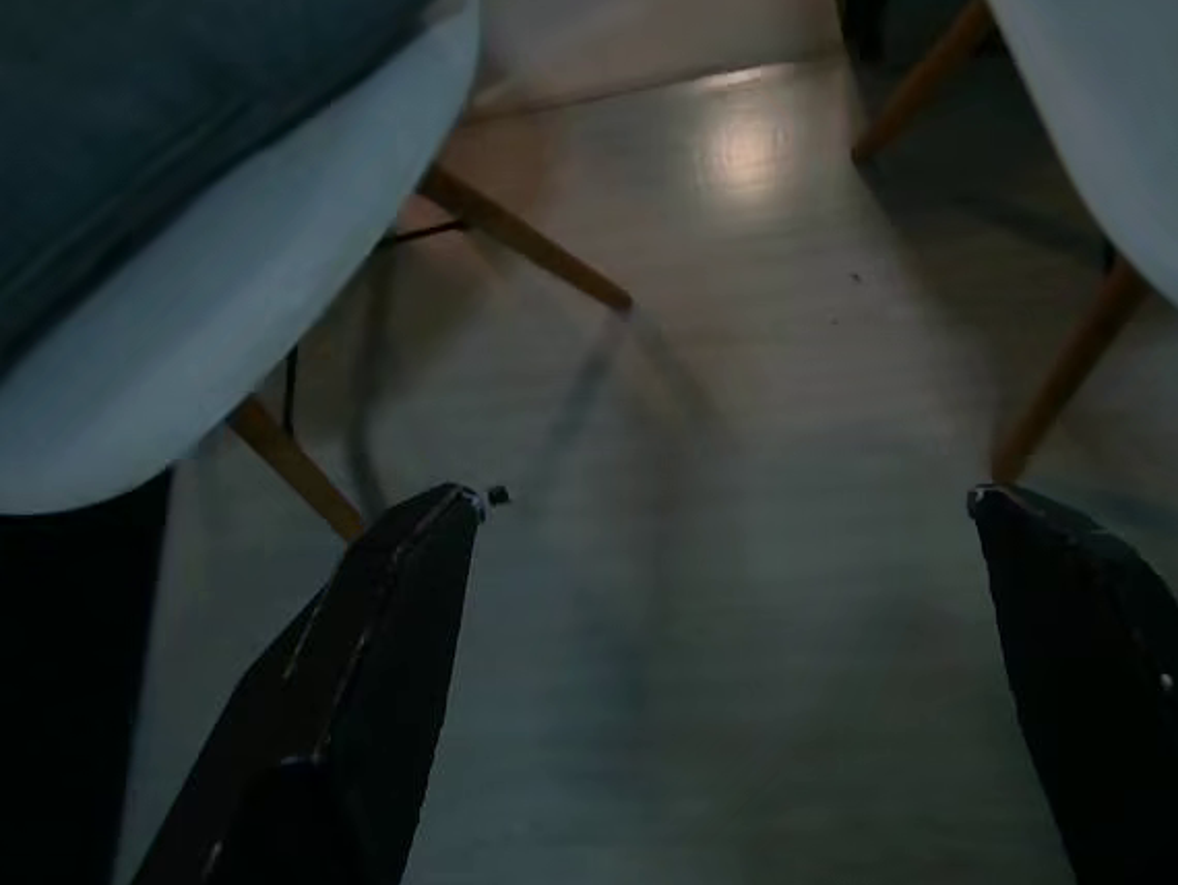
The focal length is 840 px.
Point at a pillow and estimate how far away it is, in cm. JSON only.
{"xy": [162, 52], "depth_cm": 40.0}
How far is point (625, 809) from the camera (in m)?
0.813
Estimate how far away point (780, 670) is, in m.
0.814
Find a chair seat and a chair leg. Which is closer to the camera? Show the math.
Chair seat: at (176, 338), depth ≈ 45.7 cm
Chair leg: at (924, 73), depth ≈ 71.0 cm
Comparison: 45.7 < 71.0
Answer: chair seat
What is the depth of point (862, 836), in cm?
79.5
